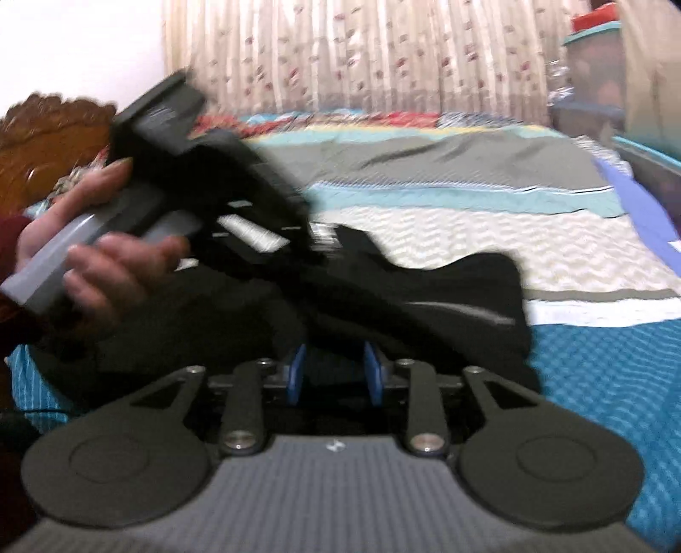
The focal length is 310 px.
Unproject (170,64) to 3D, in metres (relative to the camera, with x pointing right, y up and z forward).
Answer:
(-0.885, 1.127, 1.275)

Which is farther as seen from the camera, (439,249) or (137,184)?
(439,249)

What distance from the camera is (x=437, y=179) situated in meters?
0.571

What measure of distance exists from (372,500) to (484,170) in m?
0.631

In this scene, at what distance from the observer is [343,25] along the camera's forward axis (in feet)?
3.533

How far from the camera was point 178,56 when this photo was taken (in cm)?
125.5

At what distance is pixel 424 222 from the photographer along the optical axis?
17.97 inches

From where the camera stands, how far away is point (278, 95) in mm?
1324

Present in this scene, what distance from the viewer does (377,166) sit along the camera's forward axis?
25.71 inches

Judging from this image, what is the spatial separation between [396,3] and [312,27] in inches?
15.37

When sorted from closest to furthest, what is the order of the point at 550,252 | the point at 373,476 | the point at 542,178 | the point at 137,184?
the point at 373,476
the point at 137,184
the point at 550,252
the point at 542,178

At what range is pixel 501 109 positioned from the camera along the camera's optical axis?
42.63 inches

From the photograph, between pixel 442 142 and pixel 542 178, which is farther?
pixel 442 142

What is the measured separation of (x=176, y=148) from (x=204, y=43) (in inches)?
67.08

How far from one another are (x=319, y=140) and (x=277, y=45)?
2.692 ft

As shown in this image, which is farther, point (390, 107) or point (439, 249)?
point (390, 107)

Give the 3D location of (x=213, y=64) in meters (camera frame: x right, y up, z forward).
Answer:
(-0.629, 1.083, 1.310)

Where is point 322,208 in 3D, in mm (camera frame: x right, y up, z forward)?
(-24, 120, 589)

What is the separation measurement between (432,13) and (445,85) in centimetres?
33.7

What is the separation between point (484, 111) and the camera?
1116 mm

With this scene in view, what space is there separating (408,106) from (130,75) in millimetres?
1376

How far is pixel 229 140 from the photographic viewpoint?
0.132 meters

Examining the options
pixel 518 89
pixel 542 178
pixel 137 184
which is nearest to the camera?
pixel 137 184
